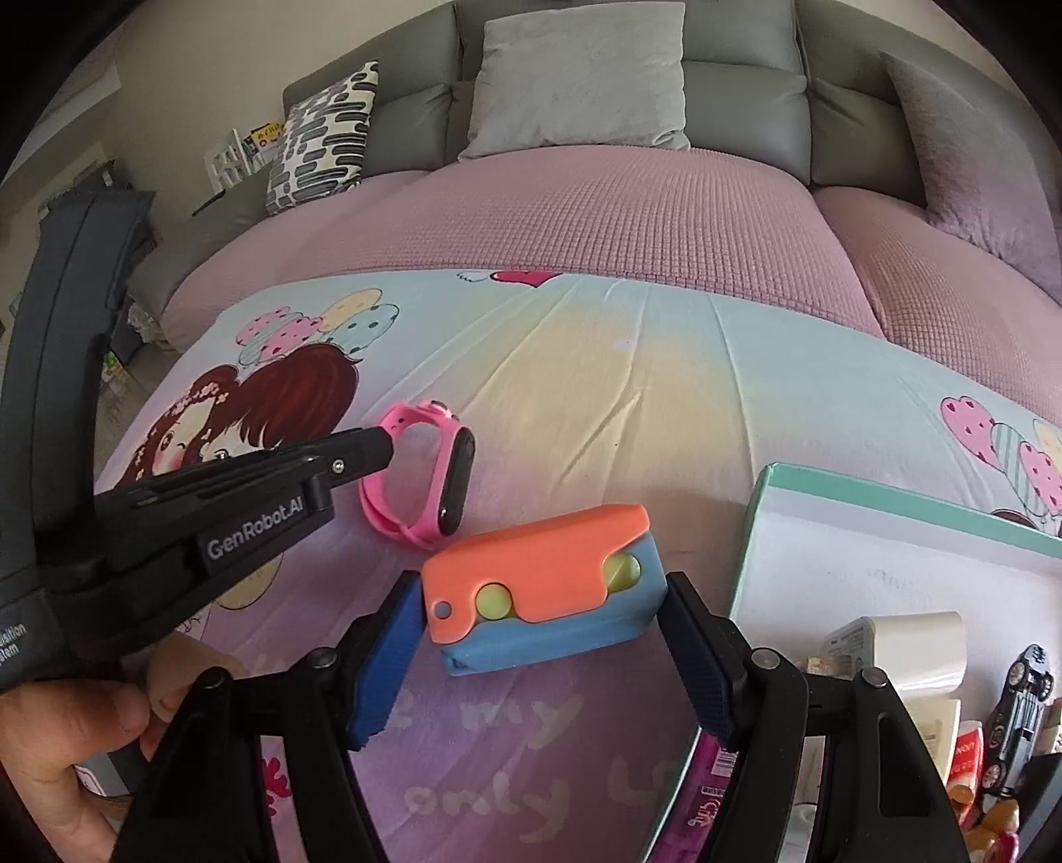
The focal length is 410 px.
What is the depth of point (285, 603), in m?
0.163
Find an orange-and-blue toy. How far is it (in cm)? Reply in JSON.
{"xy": [573, 582], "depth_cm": 10.9}
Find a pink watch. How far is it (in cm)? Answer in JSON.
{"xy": [440, 520], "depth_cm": 14.7}
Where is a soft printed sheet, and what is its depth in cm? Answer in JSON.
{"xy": [591, 391], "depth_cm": 19.6}
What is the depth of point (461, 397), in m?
0.209
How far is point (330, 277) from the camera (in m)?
0.372
